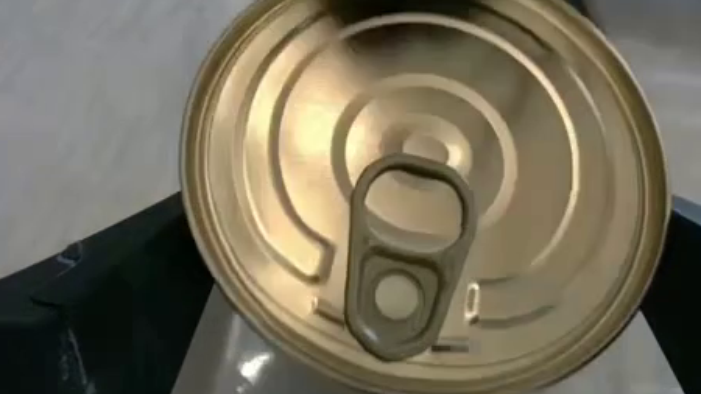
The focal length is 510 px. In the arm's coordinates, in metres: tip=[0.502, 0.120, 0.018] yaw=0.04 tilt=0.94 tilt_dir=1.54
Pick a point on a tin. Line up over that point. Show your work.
Tin: pixel (419, 167)
Where the gripper would land: (429, 208)
Error right in the image ≈ -0.007 m
Error up in the image ≈ -0.005 m (as if seen from straight overhead; perspective puts the point's pixel above the landing spot)
Image right, in the arm's axes = (cos(yaw), sin(yaw)) = (cos(0.04), sin(0.04)) = (0.999, 0.040)
Image up, in the arm's axes = (-sin(yaw), cos(yaw)) = (-0.040, 0.999)
Move = error right * image right + error up * image up = -0.007 * (0.999, 0.040) + (-0.005) * (-0.040, 0.999) = (-0.007, -0.005) m
New position = tip + move = (0.502, 0.120) + (-0.007, -0.005) = (0.495, 0.115) m
Length of the move = sqrt((-0.007)^2 + (-0.005)^2) = 0.009 m
Already lined up (within 0.02 m)? 0.009 < 0.02, so yes
